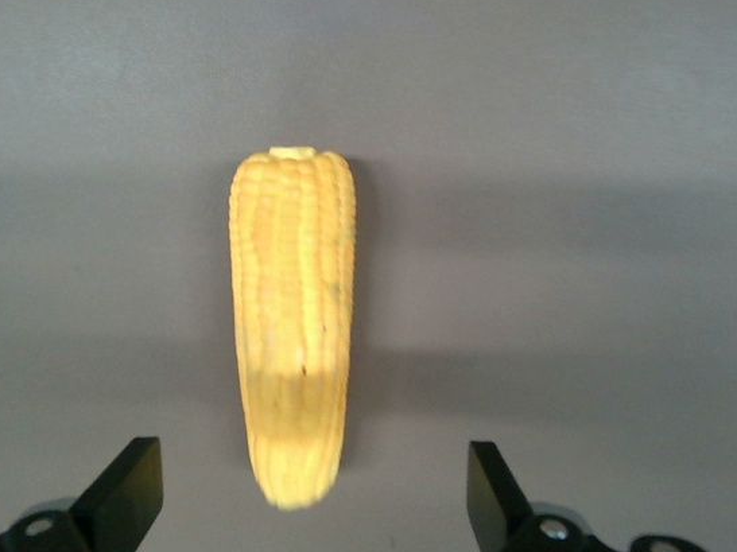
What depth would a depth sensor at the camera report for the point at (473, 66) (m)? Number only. 0.218
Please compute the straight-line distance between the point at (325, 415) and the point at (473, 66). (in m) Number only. 0.159
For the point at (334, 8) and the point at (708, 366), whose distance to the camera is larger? point at (708, 366)
